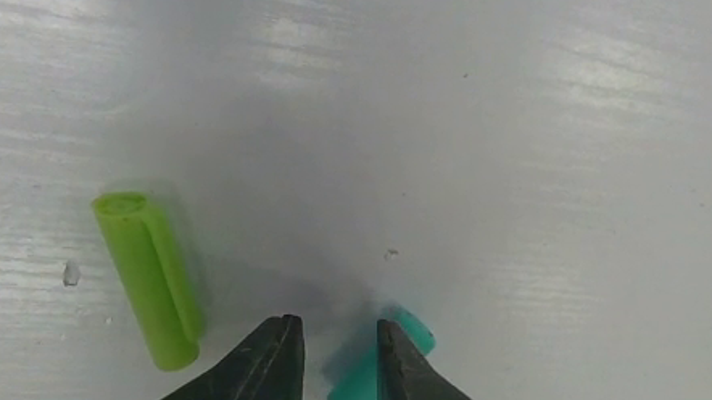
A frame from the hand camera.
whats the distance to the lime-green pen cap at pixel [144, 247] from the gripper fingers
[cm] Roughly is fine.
5

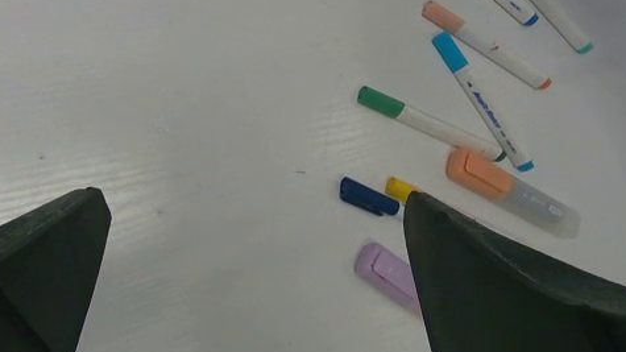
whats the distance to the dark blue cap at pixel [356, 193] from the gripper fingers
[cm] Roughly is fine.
19

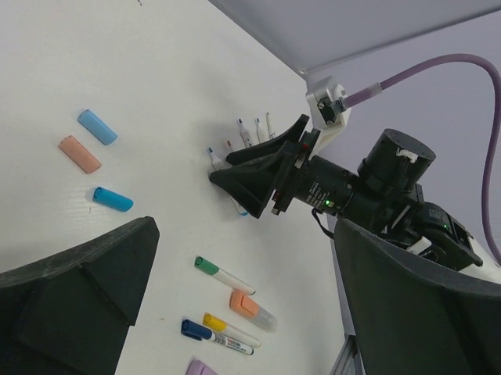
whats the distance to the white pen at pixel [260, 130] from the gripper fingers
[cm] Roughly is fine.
39

